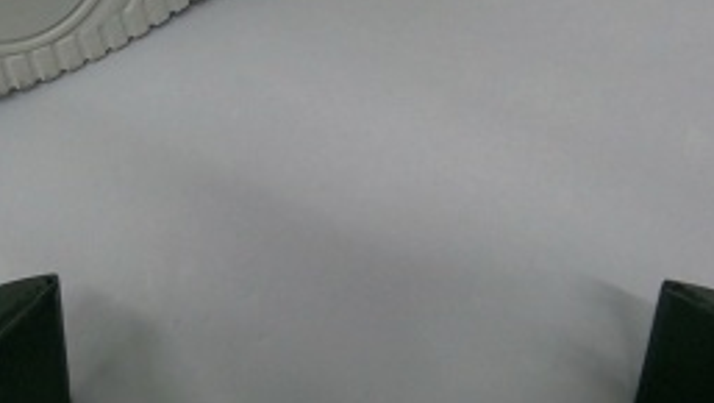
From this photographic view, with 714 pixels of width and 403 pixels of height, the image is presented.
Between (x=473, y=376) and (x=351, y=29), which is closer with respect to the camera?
(x=473, y=376)

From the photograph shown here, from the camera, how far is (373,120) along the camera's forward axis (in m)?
0.135

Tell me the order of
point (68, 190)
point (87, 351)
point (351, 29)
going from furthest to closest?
1. point (351, 29)
2. point (68, 190)
3. point (87, 351)

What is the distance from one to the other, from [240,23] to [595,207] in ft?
0.293

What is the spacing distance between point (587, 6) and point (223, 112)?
3.60 inches

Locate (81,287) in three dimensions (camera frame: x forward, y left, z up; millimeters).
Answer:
(109, 52, -16)

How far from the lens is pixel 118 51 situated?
13.7 centimetres

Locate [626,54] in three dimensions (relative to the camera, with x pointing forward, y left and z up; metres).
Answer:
(0.149, -0.061, 0.033)

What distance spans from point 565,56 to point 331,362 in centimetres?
9.0

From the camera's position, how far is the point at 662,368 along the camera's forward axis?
0.279 ft

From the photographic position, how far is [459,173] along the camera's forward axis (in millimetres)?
129

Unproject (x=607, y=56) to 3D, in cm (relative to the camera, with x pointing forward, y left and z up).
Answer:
(14.8, -5.7, 3.3)

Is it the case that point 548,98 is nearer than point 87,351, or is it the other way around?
point 87,351

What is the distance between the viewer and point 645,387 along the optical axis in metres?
0.091

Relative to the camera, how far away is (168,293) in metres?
0.111

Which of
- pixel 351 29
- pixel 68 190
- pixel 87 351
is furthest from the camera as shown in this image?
pixel 351 29

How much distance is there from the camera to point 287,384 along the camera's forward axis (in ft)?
0.341

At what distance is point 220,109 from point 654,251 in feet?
0.304

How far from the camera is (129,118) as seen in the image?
5.12 inches

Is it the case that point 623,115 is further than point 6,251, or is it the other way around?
point 623,115

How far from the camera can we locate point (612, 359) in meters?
0.111

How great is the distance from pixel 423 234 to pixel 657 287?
0.045 meters

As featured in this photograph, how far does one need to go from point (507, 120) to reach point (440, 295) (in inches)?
1.77
